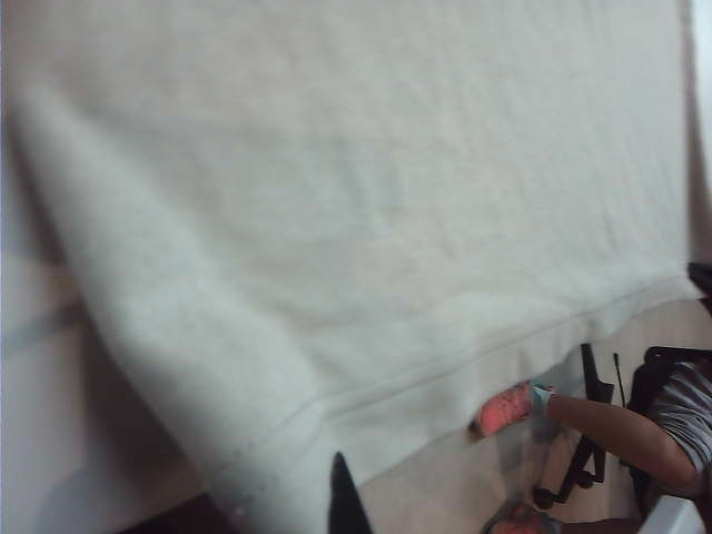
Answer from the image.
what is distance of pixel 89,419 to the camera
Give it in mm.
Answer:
About 89 mm
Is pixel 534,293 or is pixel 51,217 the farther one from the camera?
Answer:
Pixel 534,293
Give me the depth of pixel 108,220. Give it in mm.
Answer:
About 91 mm
